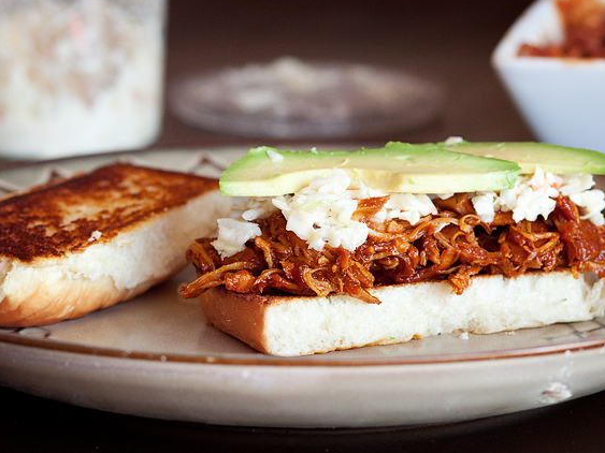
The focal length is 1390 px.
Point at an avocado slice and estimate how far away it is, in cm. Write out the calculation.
Location: (369, 170)
Edge pixels: (220, 176), (519, 170)
Apparent size = √((519 − 220)² + (176 − 170)²) = 299 px
Physical size ≈ 9.8 cm
Distance from the camera = focal length × physical size ÷ apparent size = 1390 × 9.8 ÷ 299 = 45.6 cm
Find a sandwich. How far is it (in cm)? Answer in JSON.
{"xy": [406, 245], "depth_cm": 45.1}
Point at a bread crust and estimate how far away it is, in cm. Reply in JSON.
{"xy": [408, 312], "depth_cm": 45.3}
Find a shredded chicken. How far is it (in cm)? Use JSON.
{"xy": [411, 251], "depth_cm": 45.2}
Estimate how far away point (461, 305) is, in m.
0.457
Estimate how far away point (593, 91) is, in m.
0.595
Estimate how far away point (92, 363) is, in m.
0.374
